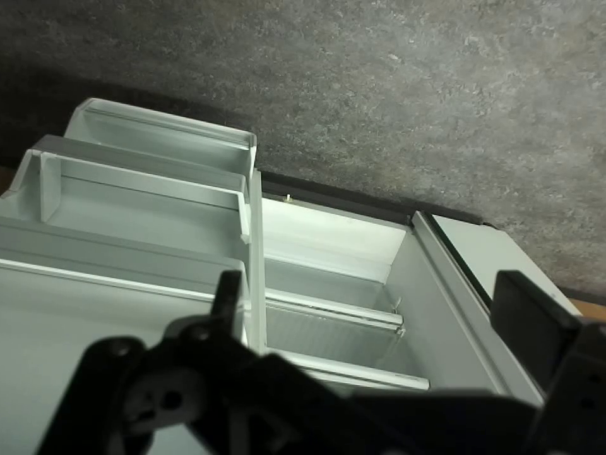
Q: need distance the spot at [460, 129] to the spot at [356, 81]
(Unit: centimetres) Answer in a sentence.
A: As the crow flies, the spot at [460, 129] to the spot at [356, 81] is 36 cm.
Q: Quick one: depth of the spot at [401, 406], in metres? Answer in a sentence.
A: Along the camera's viewing axis, the spot at [401, 406] is 0.09 m out.
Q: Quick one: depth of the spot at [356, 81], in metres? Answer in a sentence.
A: Along the camera's viewing axis, the spot at [356, 81] is 1.34 m out.
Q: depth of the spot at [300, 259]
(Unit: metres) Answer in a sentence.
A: The z-distance from the camera to the spot at [300, 259] is 1.46 m.
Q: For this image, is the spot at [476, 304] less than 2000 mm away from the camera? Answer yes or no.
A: Yes.
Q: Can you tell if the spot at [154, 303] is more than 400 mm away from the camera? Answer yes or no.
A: Yes.
